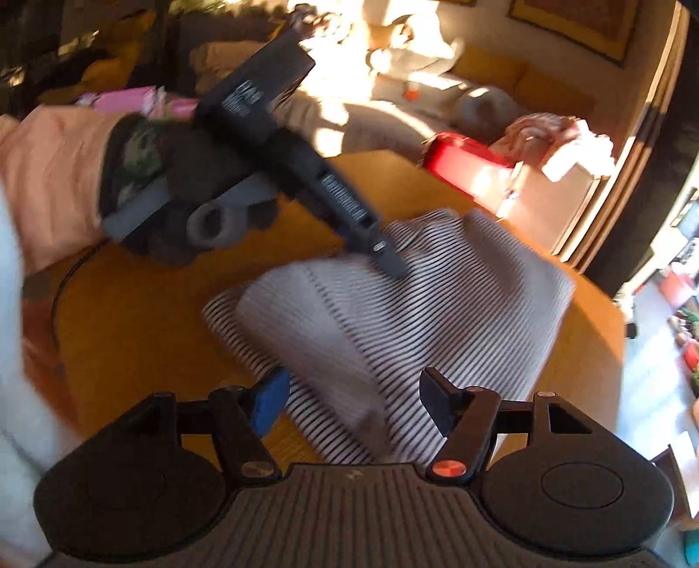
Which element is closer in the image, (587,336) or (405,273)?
(405,273)

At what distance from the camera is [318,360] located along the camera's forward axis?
0.623 feet

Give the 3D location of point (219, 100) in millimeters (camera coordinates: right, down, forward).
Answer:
(-78, -114, 152)

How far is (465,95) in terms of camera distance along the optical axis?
1.282 meters

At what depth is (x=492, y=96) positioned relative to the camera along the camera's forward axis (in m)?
1.211

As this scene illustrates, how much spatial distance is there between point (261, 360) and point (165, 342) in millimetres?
73

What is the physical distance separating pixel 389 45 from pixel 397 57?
28.9 cm

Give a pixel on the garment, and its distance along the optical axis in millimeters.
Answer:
(437,297), 256 millimeters

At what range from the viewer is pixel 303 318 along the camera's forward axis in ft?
0.649

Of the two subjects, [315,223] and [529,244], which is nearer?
[315,223]

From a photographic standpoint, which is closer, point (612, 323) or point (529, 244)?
point (612, 323)

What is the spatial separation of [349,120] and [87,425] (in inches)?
52.56

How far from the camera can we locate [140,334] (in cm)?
19.8

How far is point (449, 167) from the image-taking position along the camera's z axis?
709 mm

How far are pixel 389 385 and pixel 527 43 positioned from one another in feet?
6.325

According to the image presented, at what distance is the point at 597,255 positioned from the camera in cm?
116.2

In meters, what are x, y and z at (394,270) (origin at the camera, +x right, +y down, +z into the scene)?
(0.031, -0.020, 0.240)

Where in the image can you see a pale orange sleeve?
[48,175]

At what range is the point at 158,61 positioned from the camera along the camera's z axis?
1.650 meters
